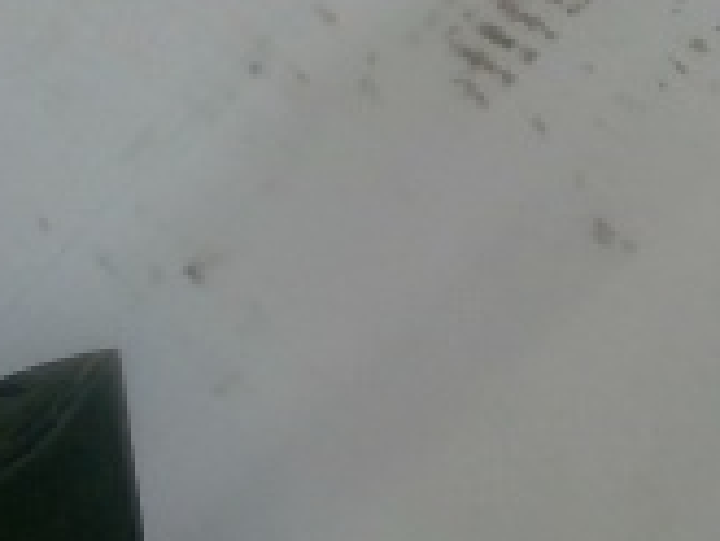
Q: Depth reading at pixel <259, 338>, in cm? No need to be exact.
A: I'd estimate 34 cm.
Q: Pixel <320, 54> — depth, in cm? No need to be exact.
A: Roughly 35 cm from the viewpoint.
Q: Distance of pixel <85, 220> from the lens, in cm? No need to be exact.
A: Approximately 35 cm.
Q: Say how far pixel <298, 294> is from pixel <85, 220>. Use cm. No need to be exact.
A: 8 cm
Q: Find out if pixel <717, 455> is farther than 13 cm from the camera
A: Yes
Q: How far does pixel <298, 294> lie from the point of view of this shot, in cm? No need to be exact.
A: I'd estimate 34 cm.
